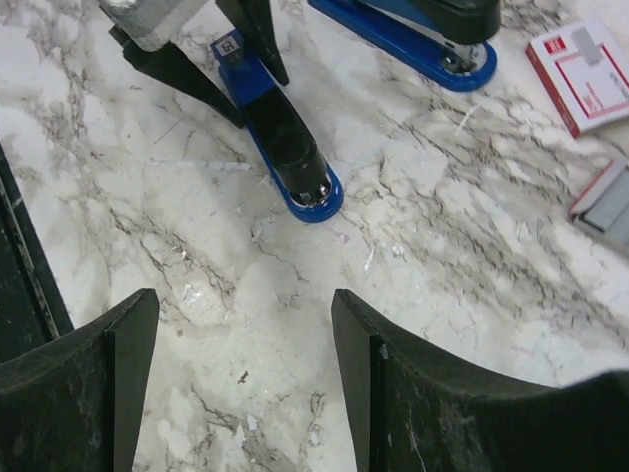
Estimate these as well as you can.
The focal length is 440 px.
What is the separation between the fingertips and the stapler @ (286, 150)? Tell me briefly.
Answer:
The separation between the fingertips and the stapler @ (286, 150) measures 113mm.
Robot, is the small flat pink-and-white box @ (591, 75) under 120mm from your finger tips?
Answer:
No
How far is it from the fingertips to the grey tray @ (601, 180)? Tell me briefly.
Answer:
Measured at the fingertips, my distance to the grey tray @ (601, 180) is 209mm.
